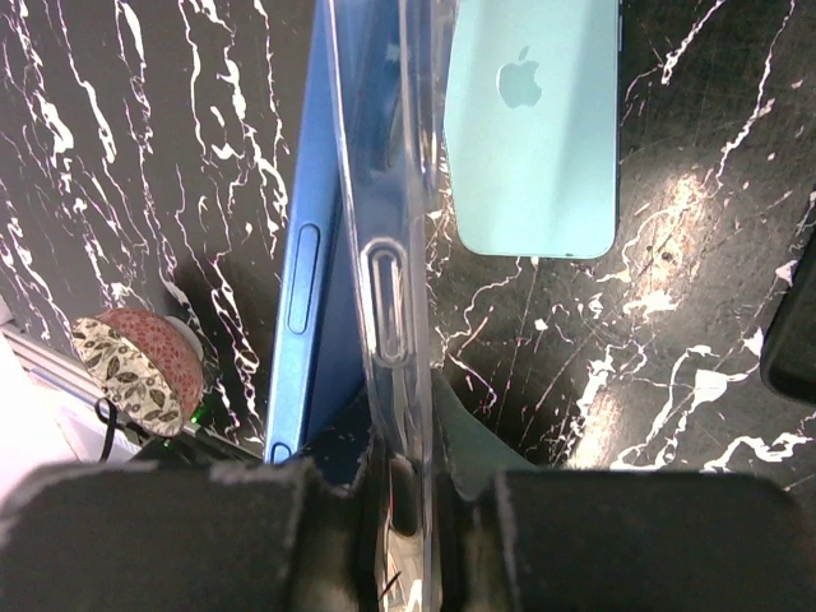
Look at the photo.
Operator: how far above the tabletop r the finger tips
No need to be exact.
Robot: 0.11 m
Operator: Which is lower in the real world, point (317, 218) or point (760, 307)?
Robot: point (760, 307)
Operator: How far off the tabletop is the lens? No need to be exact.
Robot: 0.21 m
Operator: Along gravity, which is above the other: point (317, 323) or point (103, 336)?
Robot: point (317, 323)
